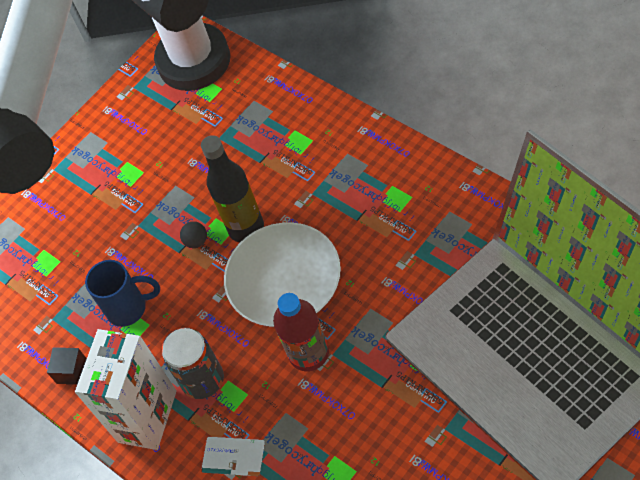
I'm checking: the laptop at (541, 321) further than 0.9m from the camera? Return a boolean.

true

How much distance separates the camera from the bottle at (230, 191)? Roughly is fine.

about 1.8m

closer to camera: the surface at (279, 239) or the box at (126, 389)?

the box at (126, 389)

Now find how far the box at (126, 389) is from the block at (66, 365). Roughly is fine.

about 0.2m

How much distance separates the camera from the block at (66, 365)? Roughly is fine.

about 1.8m

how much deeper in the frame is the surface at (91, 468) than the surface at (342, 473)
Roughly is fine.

about 0.9m

